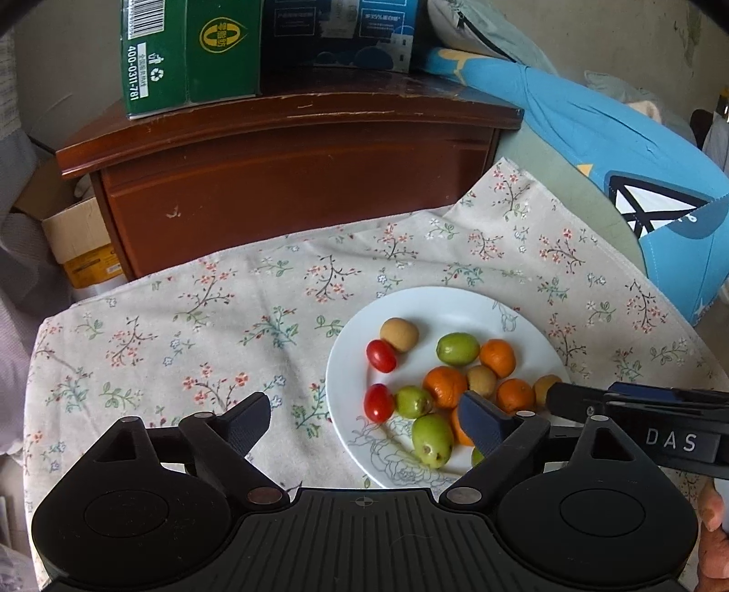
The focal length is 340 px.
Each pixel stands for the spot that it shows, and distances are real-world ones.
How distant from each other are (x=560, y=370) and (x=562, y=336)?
2.58 inches

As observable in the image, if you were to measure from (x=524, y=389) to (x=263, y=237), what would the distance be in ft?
0.954

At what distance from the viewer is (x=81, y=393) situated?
214 millimetres

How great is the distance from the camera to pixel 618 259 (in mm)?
275

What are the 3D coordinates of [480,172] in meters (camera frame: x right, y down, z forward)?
(0.152, -0.189, 0.405)

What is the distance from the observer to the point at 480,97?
335 mm

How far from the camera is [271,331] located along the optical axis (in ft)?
0.928

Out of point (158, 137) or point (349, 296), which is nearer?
point (158, 137)

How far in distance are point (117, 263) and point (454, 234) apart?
18.96 inches

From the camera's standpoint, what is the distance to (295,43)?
393 mm

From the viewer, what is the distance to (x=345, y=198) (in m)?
0.356

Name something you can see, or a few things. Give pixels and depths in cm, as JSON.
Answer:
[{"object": "green carton", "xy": [187, 54], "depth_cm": 17.4}, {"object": "brown wooden cabinet", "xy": [291, 173], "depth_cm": 30.5}, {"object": "cardboard box", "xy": [82, 246], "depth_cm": 34.0}, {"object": "blue cushion", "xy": [614, 150], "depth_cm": 24.7}, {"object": "dark blue box", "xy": [337, 32], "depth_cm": 38.3}, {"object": "white plate", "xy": [455, 305], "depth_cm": 31.3}]

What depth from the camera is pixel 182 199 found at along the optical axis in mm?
271

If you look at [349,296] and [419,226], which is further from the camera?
[419,226]

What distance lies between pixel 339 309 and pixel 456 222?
21.5cm

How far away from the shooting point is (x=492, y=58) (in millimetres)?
361

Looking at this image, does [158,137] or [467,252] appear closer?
[158,137]

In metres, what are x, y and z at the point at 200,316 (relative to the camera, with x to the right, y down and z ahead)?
(-0.150, 0.001, 0.284)
